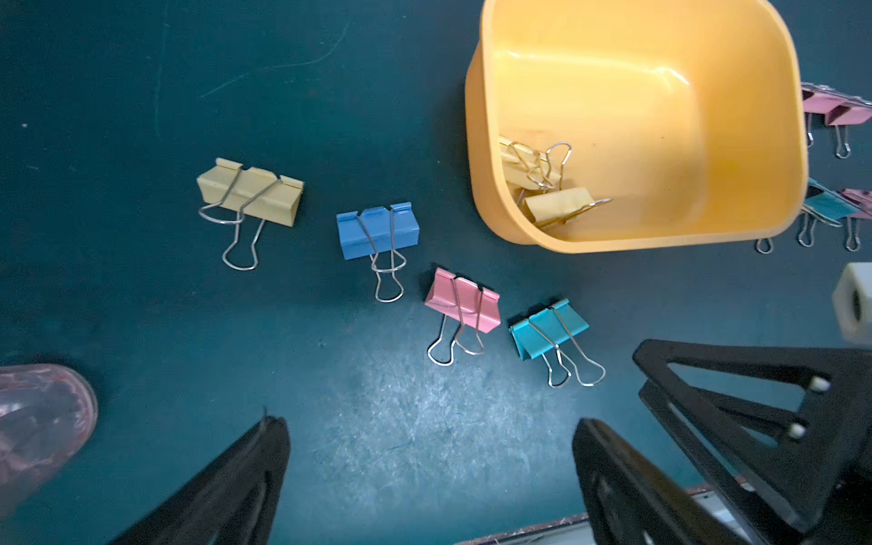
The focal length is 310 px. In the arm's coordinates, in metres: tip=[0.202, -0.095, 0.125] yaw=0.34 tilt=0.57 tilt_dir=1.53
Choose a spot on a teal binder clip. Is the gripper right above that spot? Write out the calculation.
Teal binder clip: pixel (552, 326)
Going straight down, the gripper lands at: (392, 352)
Error right in the picture ≈ 0.119 m
Error up in the picture ≈ 0.013 m
Picture right, in the arm's axes = (cos(yaw), sin(yaw)) = (cos(0.34), sin(0.34)) = (0.943, 0.333)
Picture up, in the arm's axes = (-sin(yaw), cos(yaw)) = (-0.333, 0.943)
Move = error right × picture right + error up × picture up = 0.119 × (0.943, 0.333) + 0.013 × (-0.333, 0.943) = (0.108, 0.052) m
New position = tip + move = (0.202, -0.095) + (0.108, 0.052) = (0.310, -0.043) m
Length of the move = √(0.108² + 0.052²) = 0.120 m
Lined up (within 0.02 m)? 0.120 ≥ 0.02, so no
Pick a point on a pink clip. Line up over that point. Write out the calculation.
Pink clip: pixel (440, 299)
Going straight down, the gripper lands at: (392, 352)
Error right in the picture ≈ 0.030 m
Error up in the picture ≈ 0.034 m
Picture right, in the arm's axes = (cos(yaw), sin(yaw)) = (cos(0.34), sin(0.34)) = (0.943, 0.333)
Picture up, in the arm's axes = (-sin(yaw), cos(yaw)) = (-0.333, 0.943)
Move = error right × picture right + error up × picture up = 0.030 × (0.943, 0.333) + 0.034 × (-0.333, 0.943) = (0.017, 0.042) m
New position = tip + move = (0.202, -0.095) + (0.017, 0.042) = (0.219, -0.053) m
Length of the move = √(0.017² + 0.042²) = 0.045 m
Lined up to begin with (within 0.02 m)? 0.045 ≥ 0.02, so no
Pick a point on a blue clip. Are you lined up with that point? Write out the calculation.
Blue clip: pixel (374, 218)
Going straight down, the gripper lands at: (392, 352)
Error right in the picture ≈ -0.013 m
Error up in the picture ≈ 0.085 m
Picture right, in the arm's axes = (cos(yaw), sin(yaw)) = (cos(0.34), sin(0.34)) = (0.943, 0.333)
Picture up, in the arm's axes = (-sin(yaw), cos(yaw)) = (-0.333, 0.943)
Move = error right × picture right + error up × picture up = -0.013 × (0.943, 0.333) + 0.085 × (-0.333, 0.943) = (-0.041, 0.076) m
New position = tip + move = (0.202, -0.095) + (-0.041, 0.076) = (0.161, -0.019) m
Length of the move = √((-0.041)² + 0.076²) = 0.086 m
Lined up (within 0.02 m)? 0.086 ≥ 0.02, so no
